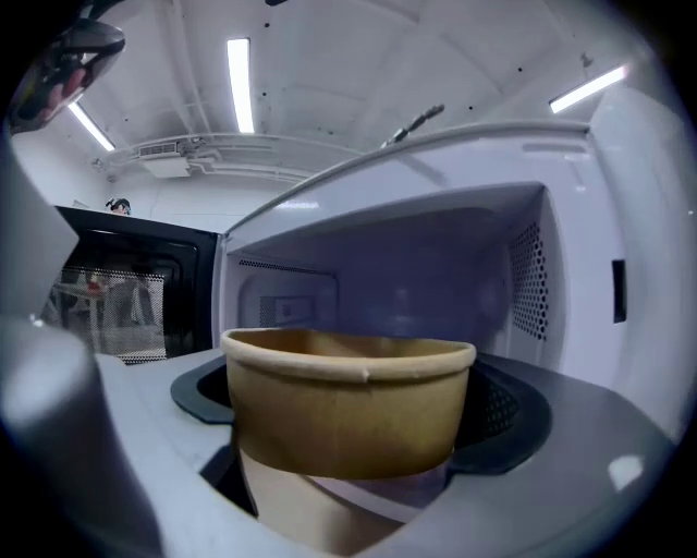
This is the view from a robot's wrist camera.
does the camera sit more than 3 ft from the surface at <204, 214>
yes
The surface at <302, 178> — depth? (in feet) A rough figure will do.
about 8 ft
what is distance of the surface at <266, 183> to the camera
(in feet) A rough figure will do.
about 9 ft
